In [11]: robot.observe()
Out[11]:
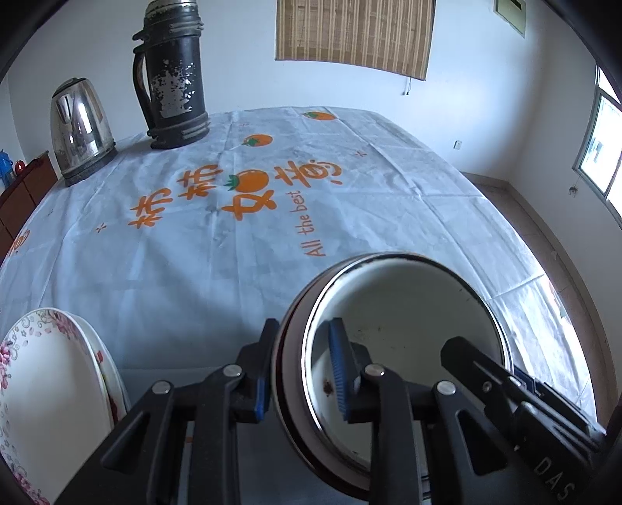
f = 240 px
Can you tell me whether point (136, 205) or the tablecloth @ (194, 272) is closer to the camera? the tablecloth @ (194, 272)
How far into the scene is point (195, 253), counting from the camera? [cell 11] 205 millimeters
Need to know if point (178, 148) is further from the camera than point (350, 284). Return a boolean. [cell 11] true
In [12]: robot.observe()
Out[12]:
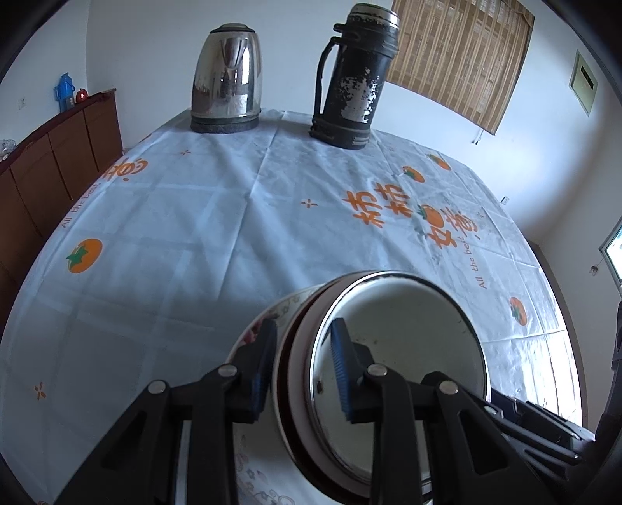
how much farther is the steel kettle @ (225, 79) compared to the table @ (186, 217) 92 millimeters
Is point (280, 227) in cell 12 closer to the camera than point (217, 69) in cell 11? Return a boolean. true
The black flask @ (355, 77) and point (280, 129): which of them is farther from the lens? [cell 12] point (280, 129)
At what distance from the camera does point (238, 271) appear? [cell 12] 220 millimeters
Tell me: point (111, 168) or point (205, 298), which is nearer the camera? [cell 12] point (205, 298)
